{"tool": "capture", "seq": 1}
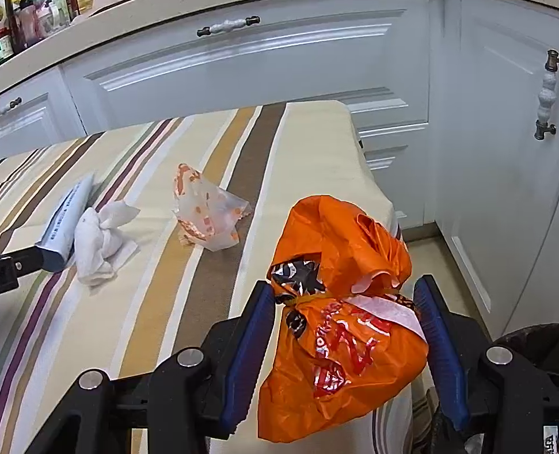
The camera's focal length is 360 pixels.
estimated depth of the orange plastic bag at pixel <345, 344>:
8.8 centimeters
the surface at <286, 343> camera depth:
10.2 centimeters
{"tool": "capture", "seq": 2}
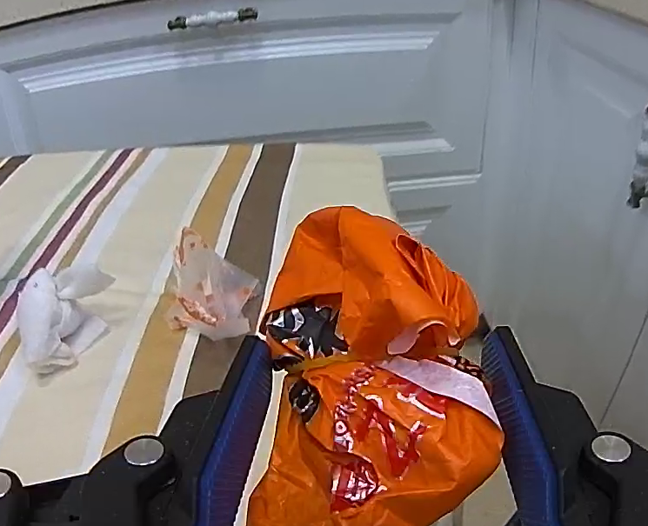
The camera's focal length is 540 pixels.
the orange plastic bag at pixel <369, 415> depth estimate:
9.2 centimeters
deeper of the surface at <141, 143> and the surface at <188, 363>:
the surface at <141, 143>
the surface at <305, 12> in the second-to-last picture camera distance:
55.6 centimeters
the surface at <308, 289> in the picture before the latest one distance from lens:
11.1 centimeters
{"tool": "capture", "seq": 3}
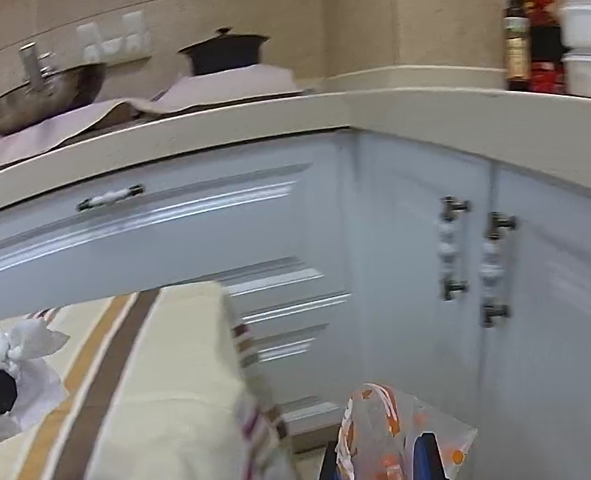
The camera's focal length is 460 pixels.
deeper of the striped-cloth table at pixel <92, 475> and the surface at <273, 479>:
the surface at <273, 479>
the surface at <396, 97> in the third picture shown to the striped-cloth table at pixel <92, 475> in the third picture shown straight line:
49.4 centimeters
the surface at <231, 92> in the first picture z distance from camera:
65.5 centimeters
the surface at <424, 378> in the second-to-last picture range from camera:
9.8 centimeters
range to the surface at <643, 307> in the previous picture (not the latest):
47.4 centimeters
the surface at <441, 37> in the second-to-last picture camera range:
67.9 centimeters
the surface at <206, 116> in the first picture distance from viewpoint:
42.5 centimeters
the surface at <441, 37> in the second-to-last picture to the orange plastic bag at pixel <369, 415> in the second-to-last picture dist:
69.3 centimeters
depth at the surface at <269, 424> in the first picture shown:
9.6 centimeters
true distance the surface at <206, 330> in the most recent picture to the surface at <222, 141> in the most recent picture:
40.6 centimeters
